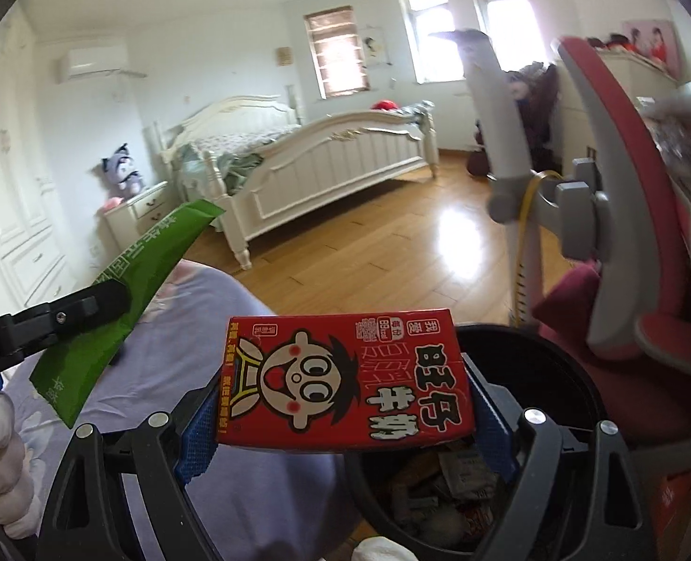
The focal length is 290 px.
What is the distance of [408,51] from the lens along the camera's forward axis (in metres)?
2.679

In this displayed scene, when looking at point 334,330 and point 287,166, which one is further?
point 287,166

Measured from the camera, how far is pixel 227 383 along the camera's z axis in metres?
0.090

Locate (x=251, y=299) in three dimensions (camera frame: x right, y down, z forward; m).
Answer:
(-0.093, 0.019, 0.278)

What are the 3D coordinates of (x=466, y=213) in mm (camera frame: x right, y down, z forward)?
(752, -416, 1657)

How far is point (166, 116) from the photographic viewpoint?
2.457m

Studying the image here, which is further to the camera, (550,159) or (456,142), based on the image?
(456,142)

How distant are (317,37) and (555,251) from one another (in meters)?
3.899

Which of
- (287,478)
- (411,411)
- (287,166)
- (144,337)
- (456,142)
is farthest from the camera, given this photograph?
(456,142)

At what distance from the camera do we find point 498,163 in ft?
1.286

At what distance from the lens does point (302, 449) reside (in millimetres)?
78

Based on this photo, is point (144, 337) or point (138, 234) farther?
point (138, 234)

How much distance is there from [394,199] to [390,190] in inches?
8.52

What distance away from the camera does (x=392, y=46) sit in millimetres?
2768

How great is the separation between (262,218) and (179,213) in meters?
1.532

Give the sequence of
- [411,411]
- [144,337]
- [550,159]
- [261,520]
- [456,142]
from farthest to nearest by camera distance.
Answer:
[456,142] > [550,159] > [144,337] > [261,520] > [411,411]

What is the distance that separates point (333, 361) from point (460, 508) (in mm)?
414

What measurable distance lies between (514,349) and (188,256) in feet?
7.494

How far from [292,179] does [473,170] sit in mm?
1632

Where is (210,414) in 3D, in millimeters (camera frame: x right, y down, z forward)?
(-44, 43, 80)

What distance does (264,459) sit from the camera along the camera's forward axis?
5.55 inches

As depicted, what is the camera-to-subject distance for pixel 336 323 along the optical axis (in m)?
0.103

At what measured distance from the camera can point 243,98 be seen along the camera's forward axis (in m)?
2.916
